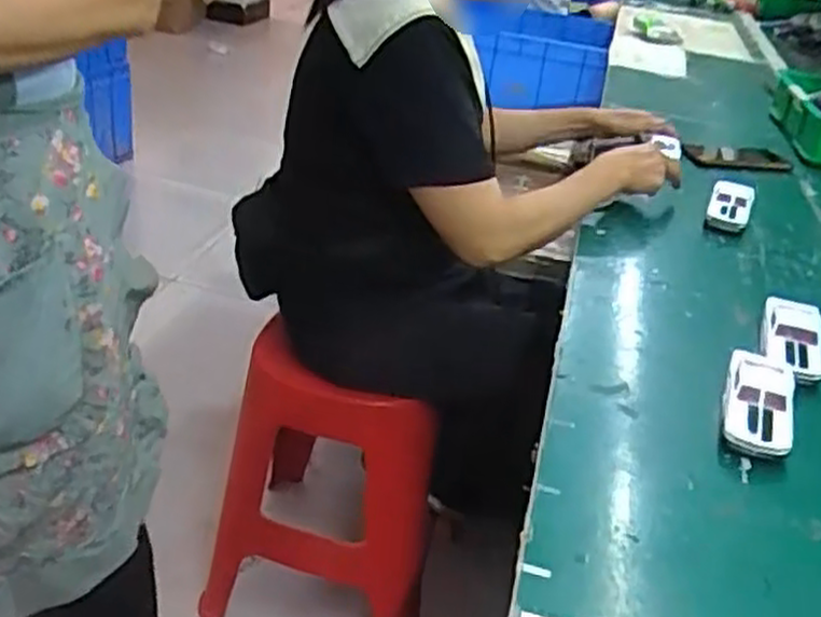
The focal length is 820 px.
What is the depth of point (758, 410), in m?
0.684
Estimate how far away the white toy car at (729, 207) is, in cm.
108.1
